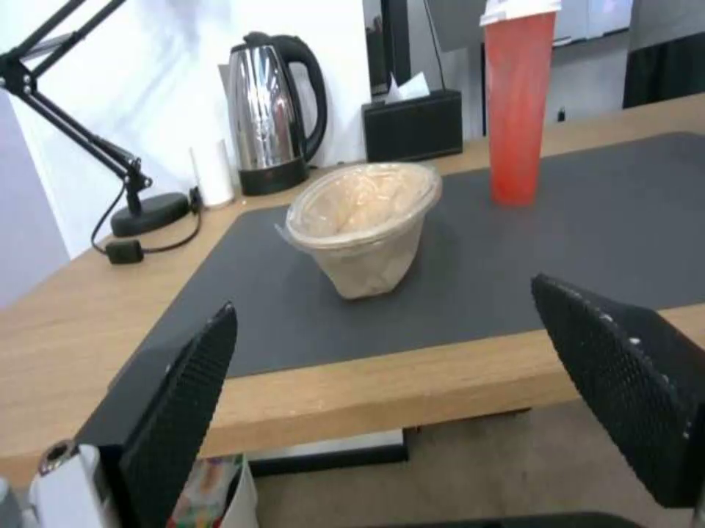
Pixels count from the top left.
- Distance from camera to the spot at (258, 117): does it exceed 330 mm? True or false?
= true
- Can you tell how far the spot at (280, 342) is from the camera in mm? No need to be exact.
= 327
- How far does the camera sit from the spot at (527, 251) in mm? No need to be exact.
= 380
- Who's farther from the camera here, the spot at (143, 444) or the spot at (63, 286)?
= spot at (63, 286)
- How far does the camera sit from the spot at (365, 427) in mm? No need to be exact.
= 258
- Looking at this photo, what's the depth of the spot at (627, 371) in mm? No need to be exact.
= 82
